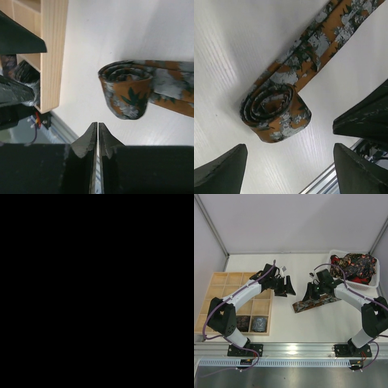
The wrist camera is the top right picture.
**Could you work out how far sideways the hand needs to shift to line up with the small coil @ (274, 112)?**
15 millimeters to the left

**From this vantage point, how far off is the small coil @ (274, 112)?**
237 millimeters

